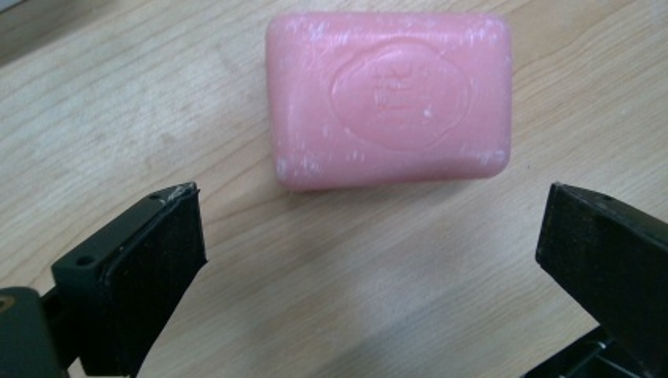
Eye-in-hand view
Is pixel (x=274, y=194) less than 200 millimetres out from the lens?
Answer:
Yes
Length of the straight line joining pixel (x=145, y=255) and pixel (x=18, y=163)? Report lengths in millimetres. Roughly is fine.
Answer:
90
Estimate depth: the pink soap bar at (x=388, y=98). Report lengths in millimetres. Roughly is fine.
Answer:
97
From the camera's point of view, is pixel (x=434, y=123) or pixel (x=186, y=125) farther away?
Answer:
pixel (x=186, y=125)
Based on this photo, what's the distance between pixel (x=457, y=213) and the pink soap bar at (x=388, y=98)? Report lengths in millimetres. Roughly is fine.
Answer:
63
